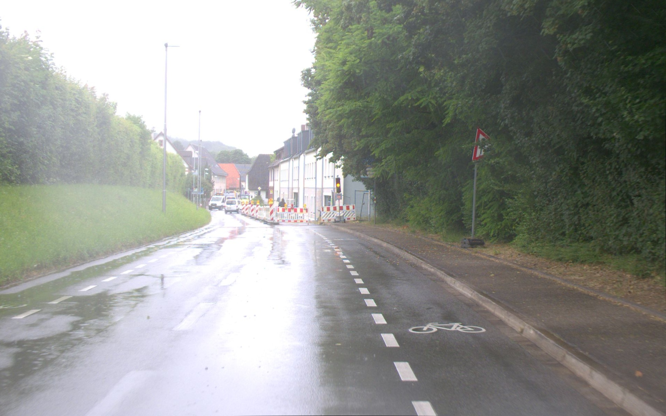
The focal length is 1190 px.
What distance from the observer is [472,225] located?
35.7 m

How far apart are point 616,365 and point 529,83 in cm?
1297

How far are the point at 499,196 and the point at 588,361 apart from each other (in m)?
20.2

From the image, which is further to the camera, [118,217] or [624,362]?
[118,217]

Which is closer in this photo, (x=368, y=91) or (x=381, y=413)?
(x=381, y=413)

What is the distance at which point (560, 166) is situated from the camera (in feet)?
69.6

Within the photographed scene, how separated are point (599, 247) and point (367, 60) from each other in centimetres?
974

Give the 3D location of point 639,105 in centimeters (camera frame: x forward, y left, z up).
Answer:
(1357, -353, 112)

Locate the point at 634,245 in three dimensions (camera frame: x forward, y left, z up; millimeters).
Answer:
(17554, -4494, -620)

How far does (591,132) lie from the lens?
1813cm

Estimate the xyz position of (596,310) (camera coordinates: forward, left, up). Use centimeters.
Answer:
(1367, -305, -122)

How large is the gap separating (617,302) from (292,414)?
7.74 meters

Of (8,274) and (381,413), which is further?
(8,274)

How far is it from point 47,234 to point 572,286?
1211 cm

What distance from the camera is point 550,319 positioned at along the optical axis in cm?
1288

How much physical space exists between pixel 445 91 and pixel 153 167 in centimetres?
4733

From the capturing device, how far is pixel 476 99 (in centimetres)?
2794

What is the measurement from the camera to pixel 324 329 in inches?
502

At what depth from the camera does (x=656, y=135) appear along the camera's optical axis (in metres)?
13.8

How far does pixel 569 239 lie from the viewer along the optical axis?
22178 millimetres

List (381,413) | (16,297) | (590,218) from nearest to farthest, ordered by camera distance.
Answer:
(381,413)
(16,297)
(590,218)

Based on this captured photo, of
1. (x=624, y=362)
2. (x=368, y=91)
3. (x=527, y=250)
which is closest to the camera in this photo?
(x=624, y=362)

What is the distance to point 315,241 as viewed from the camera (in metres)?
73.4
